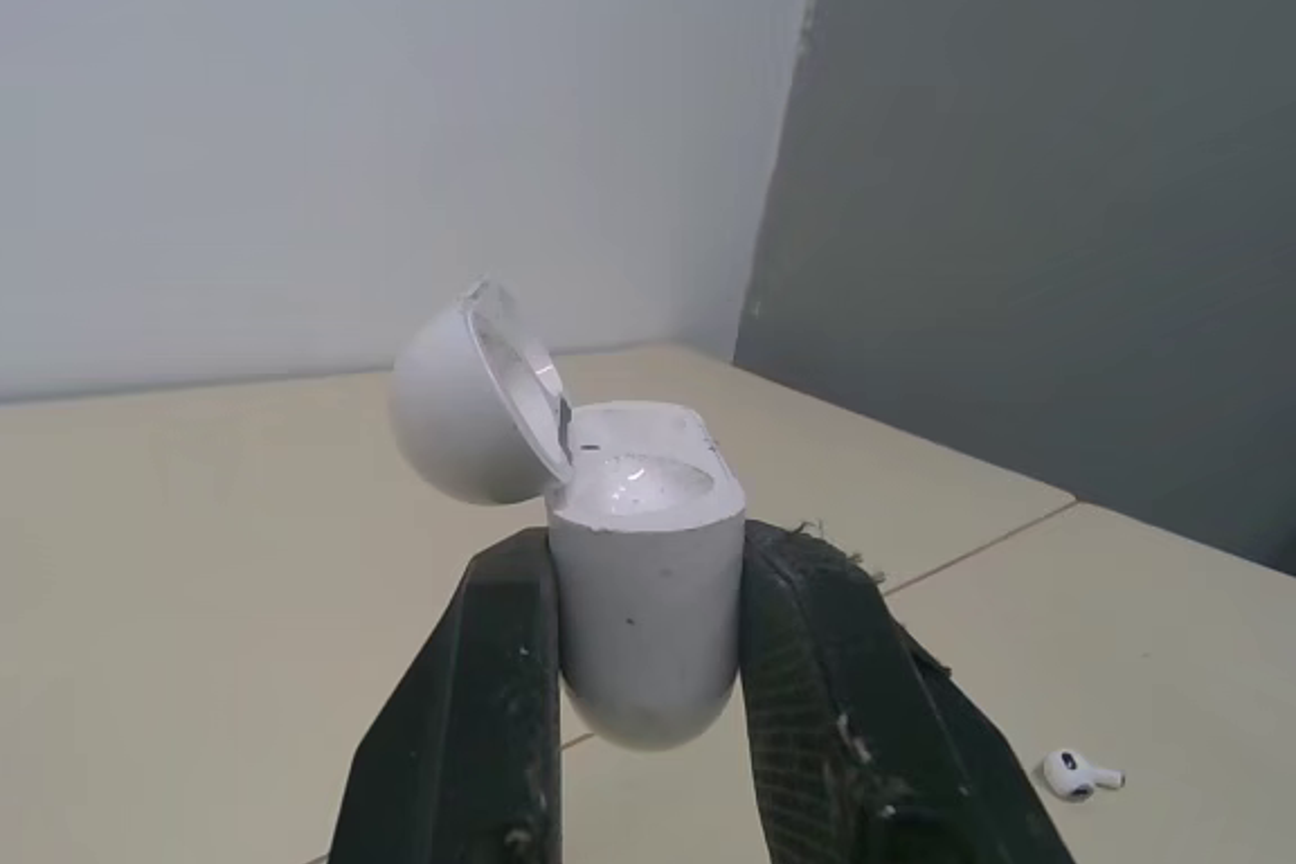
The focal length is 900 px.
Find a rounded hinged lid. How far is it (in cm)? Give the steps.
Position in the image: (478, 401)
Edge pixels: (433, 318), (524, 499)
Size in the image = sqrt((524 - 433)^2 + (499 - 318)^2) = 203 px
Actual size: about 2.0 cm
Distance = focal length * actual size / size in the image = 900 * 2.0 / 203 = 8.9 cm
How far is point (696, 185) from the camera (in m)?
0.821
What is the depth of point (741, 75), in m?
0.805
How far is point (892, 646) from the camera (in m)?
0.070
